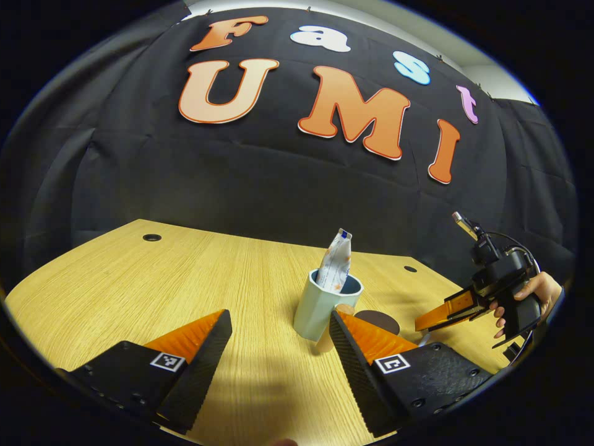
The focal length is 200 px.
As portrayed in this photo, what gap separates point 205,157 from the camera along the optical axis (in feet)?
1.803

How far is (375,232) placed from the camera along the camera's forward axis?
70.3 cm

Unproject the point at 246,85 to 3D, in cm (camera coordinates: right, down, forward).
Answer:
(-14.9, -51.2, 48.5)

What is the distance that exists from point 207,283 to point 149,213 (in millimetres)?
469

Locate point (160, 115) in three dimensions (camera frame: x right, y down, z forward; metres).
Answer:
(-0.465, -0.440, 0.474)

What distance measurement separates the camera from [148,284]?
0.872 feet

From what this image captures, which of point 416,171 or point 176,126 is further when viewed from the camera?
point 416,171

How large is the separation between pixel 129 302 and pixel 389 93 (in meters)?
0.973

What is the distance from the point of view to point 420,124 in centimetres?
57.2

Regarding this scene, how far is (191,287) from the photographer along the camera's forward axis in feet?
1.003

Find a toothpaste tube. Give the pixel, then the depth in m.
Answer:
(336,260), 0.261 m

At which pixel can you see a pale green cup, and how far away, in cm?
(315,310), 24.0 cm

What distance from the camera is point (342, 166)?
2.006 feet

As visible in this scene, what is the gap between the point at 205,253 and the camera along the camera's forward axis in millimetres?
461

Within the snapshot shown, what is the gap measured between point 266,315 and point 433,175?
2.657ft

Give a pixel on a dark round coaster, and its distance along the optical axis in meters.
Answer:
(382,321), 0.325 meters

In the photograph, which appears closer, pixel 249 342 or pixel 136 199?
pixel 249 342

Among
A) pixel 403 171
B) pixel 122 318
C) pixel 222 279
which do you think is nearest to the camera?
pixel 122 318

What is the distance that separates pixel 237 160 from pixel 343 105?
40.7 cm

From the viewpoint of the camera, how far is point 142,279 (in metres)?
0.269

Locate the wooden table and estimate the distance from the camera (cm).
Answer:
(161, 291), 26.1 cm
